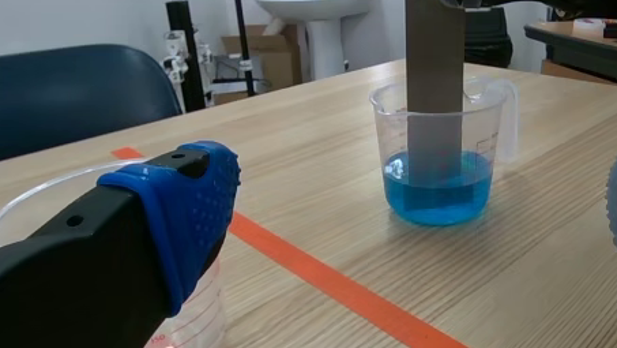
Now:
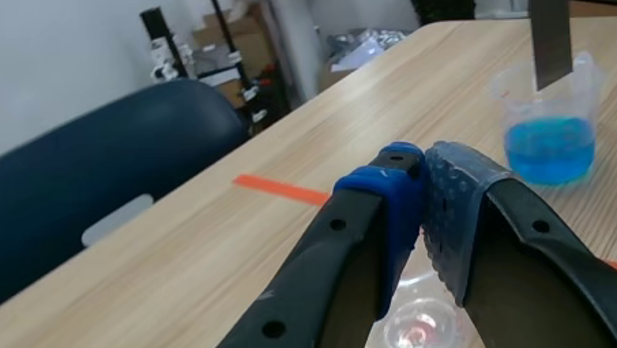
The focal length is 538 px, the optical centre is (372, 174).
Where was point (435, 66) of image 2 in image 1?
hidden
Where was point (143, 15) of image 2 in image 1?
[169, 5]
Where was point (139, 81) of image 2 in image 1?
hidden
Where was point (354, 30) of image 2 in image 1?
hidden
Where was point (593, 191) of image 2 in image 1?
[466, 243]
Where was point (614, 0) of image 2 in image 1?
[616, 75]
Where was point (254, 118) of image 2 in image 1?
hidden
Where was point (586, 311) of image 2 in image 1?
on the gripper
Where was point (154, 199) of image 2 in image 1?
hidden
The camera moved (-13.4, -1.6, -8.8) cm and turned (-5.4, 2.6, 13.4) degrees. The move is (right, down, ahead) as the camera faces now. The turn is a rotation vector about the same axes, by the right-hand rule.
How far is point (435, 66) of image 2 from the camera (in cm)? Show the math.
Match in image 1: hidden, so can't triangulate
Depth ~ 79.4 cm
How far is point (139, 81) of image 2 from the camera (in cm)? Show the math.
Match in image 1: hidden, so can't triangulate
Depth ~ 227.3 cm
